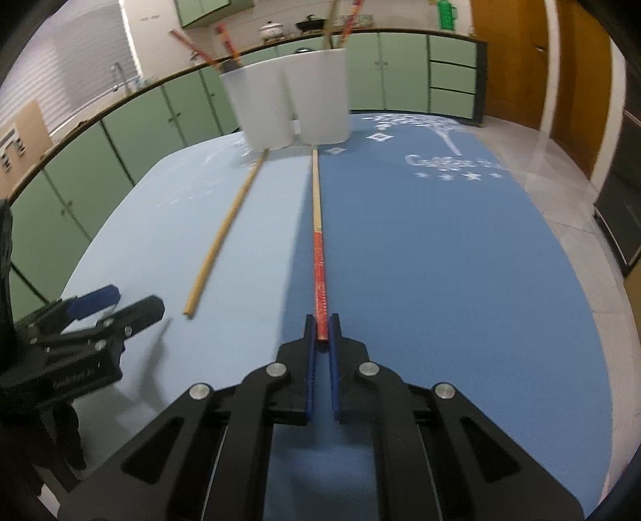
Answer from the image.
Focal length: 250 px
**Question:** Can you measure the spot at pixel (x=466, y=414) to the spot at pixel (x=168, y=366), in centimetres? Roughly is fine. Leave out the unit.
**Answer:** 16

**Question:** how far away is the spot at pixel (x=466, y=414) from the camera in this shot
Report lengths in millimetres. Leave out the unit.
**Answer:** 50

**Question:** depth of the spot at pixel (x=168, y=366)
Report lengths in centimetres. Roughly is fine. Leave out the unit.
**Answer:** 13

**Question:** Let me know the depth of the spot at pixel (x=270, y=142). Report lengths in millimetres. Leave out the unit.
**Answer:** 289

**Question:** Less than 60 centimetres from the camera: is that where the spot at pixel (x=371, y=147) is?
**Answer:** Yep

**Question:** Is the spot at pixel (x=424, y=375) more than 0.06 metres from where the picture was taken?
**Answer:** Yep

